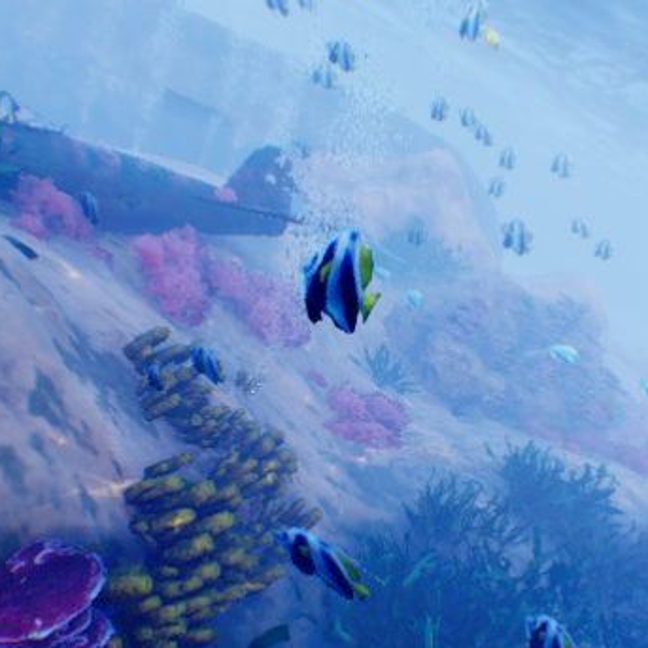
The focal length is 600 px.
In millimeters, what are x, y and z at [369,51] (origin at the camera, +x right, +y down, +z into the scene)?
(5667, -30353, 73828)

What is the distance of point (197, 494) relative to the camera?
5.93 m

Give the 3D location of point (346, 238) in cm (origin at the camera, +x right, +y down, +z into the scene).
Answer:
(12, -39, 299)

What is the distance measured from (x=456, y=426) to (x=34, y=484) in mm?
11737

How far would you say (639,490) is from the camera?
13165 millimetres

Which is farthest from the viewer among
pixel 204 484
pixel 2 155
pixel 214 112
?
pixel 214 112

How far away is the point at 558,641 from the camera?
14.2 ft

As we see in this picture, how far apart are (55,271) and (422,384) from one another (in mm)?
10013

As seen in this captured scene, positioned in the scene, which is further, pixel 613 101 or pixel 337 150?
pixel 613 101

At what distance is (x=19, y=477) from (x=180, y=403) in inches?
121

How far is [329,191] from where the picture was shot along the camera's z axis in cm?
2344

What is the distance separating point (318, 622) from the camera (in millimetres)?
7083

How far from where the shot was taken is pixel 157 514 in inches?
228

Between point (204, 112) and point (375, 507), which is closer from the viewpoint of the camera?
point (375, 507)

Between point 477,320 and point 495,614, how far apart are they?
9.75m

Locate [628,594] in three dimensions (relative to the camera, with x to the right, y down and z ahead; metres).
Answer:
(5.21, 4.61, 9.34)

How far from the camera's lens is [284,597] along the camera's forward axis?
7001 mm

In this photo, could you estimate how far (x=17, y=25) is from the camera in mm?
24744

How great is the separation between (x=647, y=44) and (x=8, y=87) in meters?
24.2

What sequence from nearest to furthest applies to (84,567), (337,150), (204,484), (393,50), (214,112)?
(84,567) → (204,484) → (214,112) → (337,150) → (393,50)

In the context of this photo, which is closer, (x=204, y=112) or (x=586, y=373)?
(x=586, y=373)

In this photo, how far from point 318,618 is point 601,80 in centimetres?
3360

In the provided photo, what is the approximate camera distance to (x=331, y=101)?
29.5m
